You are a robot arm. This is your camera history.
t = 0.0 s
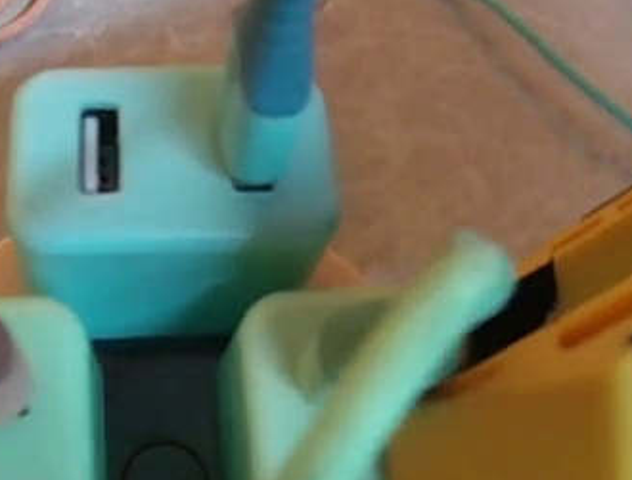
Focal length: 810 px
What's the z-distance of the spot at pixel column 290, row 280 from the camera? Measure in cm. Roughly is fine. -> 10
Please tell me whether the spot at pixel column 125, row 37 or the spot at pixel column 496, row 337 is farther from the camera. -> spot at pixel column 125, row 37
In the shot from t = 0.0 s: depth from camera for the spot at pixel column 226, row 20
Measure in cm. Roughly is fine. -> 19
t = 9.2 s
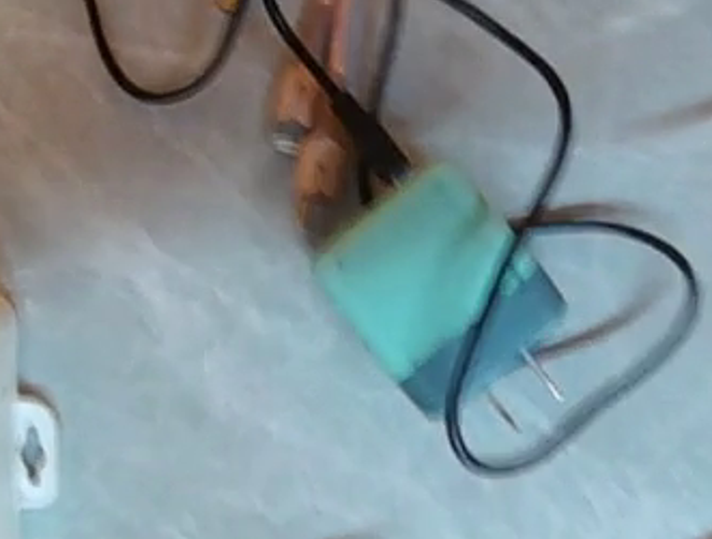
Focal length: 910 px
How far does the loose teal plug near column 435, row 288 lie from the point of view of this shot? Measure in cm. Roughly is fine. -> 20
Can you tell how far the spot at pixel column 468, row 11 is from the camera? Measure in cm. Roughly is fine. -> 23
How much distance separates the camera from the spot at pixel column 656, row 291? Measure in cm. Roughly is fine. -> 22
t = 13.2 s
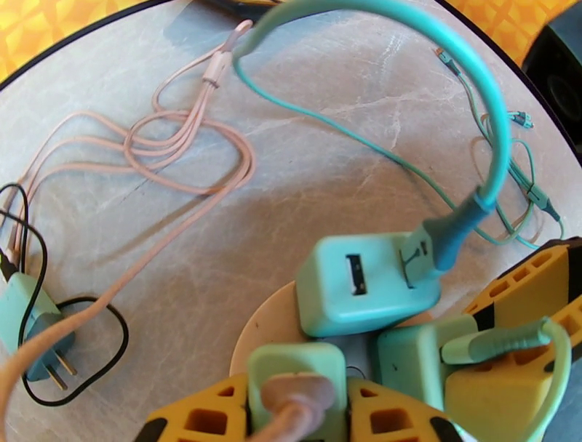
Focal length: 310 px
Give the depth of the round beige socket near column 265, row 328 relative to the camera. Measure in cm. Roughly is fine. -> 12
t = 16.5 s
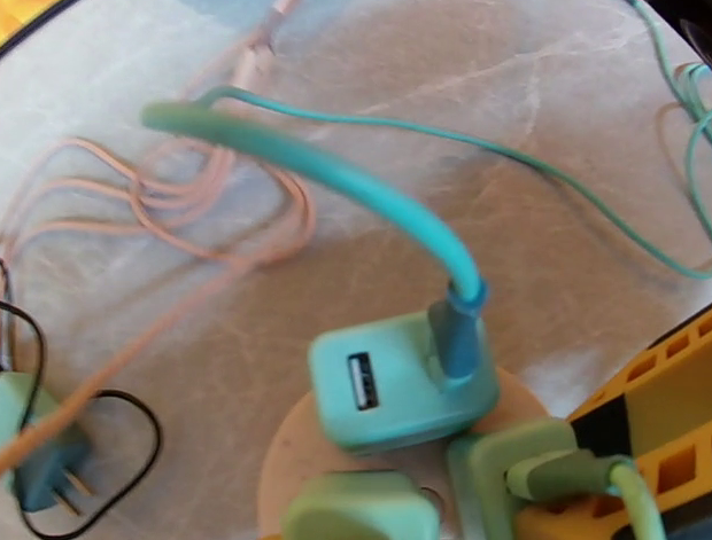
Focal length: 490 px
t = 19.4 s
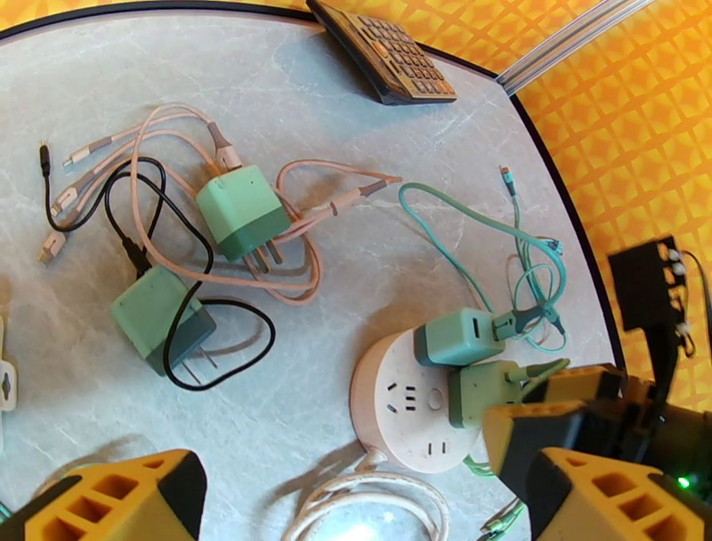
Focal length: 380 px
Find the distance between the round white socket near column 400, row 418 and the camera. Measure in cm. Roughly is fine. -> 22
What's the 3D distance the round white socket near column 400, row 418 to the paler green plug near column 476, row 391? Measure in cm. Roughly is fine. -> 5
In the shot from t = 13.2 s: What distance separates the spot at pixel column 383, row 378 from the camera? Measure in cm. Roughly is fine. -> 10
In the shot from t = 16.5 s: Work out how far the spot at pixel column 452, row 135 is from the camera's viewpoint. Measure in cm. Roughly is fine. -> 20
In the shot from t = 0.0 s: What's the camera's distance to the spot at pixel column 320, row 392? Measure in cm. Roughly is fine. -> 9
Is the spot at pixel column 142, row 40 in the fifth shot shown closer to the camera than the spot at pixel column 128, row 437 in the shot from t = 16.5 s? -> no
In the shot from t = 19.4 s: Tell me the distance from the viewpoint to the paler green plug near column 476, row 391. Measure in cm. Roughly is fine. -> 22
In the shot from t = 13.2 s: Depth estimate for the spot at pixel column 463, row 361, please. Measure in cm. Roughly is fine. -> 7
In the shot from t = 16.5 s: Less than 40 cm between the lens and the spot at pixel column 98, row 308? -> yes
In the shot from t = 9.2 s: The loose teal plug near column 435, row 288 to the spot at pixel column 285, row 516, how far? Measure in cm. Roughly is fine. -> 7
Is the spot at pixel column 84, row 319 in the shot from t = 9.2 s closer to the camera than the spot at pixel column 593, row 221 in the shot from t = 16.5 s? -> no
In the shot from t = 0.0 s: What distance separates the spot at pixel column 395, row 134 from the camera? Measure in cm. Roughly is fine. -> 19
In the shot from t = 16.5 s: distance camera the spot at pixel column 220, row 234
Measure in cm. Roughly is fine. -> 19
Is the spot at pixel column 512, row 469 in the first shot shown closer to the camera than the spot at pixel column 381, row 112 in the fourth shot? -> yes
